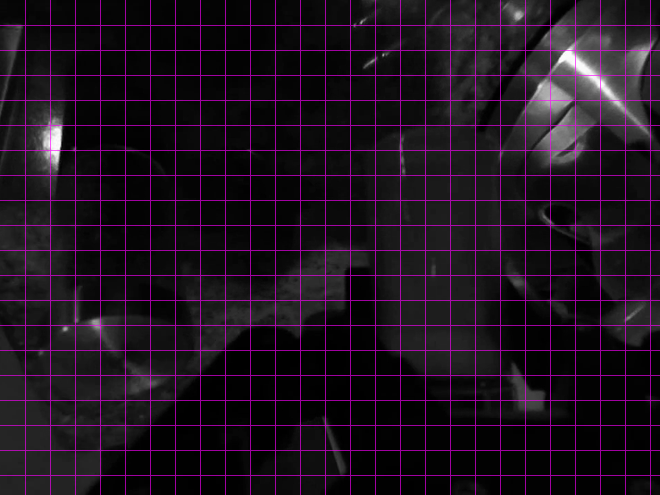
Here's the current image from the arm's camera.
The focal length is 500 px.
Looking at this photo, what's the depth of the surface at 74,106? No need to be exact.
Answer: Approximately 19 cm.
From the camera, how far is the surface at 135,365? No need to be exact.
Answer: The camera is 16 cm from the surface at 135,365.
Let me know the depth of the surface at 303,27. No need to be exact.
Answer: About 19 cm.
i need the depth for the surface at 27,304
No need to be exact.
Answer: Depth: 24 cm.
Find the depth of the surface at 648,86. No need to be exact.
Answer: Approximately 22 cm.
